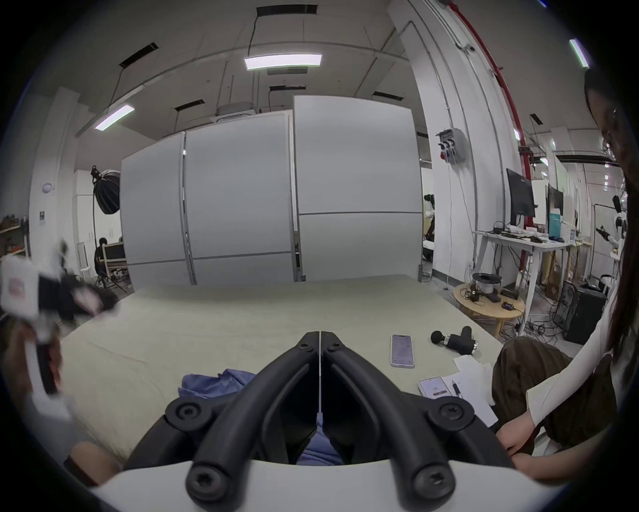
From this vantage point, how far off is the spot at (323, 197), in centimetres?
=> 150.8 centimetres
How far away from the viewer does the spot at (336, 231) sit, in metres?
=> 1.577 metres
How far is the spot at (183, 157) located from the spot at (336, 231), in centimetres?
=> 159.1 centimetres
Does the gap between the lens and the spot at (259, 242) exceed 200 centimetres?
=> no
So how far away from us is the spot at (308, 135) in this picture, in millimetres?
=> 1379 millimetres
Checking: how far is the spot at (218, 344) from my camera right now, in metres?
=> 0.579 metres
